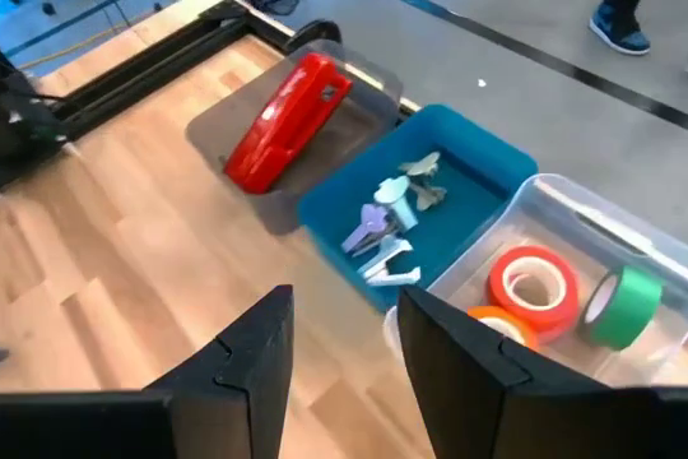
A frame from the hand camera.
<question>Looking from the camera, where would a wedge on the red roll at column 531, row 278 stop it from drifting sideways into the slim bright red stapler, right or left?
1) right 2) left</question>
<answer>2</answer>
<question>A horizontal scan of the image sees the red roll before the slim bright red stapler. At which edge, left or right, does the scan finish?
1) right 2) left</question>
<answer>2</answer>
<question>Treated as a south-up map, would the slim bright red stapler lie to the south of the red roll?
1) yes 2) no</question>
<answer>1</answer>
